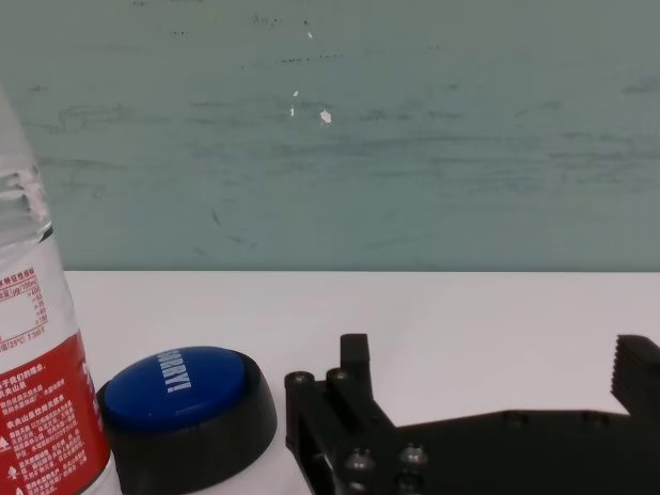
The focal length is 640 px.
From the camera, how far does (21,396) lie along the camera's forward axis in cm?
20.7

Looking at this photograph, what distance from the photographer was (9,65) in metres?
0.546

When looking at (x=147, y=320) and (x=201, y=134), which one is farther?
(x=201, y=134)

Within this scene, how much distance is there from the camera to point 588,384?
1.073ft

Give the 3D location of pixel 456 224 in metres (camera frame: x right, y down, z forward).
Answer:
(0.095, -0.017, 0.483)

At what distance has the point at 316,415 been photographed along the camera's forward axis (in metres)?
0.129

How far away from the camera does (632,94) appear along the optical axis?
42.1 cm

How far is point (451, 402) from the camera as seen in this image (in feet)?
1.064

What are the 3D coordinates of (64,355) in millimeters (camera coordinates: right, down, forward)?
(-89, 37, 220)

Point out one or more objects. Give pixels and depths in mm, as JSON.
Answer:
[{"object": "button", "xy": [188, 416], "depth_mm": 275}]

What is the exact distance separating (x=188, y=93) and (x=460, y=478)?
457 millimetres

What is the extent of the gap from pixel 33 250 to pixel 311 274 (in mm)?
321

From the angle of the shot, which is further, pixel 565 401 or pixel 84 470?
pixel 565 401

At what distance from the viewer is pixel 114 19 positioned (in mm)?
505

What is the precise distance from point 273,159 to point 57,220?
0.721 feet

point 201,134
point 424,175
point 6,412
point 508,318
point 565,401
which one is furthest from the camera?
point 201,134

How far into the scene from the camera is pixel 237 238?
541 millimetres

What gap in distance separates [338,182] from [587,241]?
7.35 inches
